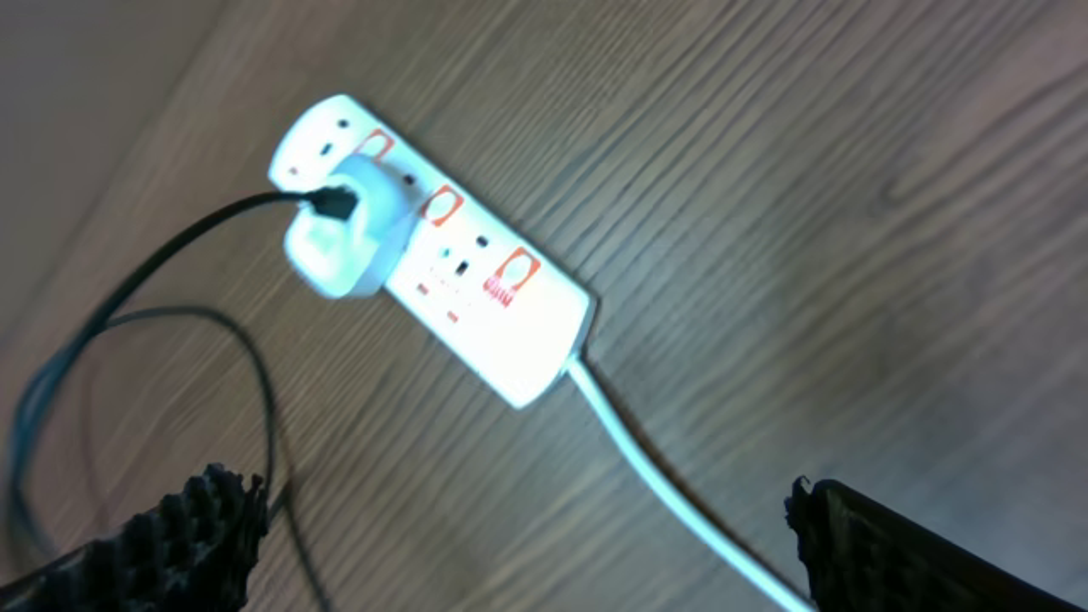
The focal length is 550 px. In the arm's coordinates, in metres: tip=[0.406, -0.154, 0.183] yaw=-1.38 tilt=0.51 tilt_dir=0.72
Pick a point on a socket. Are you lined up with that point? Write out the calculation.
Socket: at (481, 288)
Going straight down, the gripper lands at: (646, 375)
Gap right in the picture ≈ -0.080 m
Gap up in the picture ≈ 0.044 m
Picture right, in the arm's axes = (cos(yaw), sin(yaw)) = (cos(-1.38), sin(-1.38)) = (0.190, -0.982)
Picture up, in the arm's axes = (-sin(yaw), cos(yaw)) = (0.982, 0.190)
Move = gap right × picture right + gap up × picture up = -0.080 × (0.190, -0.982) + 0.044 × (0.982, 0.190) = (0.028, 0.087) m
New position = tip + move = (0.406, -0.154) + (0.028, 0.087) = (0.434, -0.067) m
Distance to move = √(0.028² + 0.087²) = 0.091 m
Lined up (within 0.02 m)? 0.091 ≥ 0.02, so no
